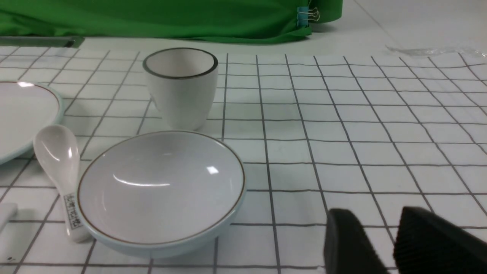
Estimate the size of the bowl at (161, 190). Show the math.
Actual size ≈ 12.4 cm
Opposite edges: (76, 209), (244, 180)
Size in pixels = √((244 - 76)² + (209 - 180)²) = 170 px
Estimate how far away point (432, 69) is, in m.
0.559
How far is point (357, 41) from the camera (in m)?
0.646
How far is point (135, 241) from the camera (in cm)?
27.7
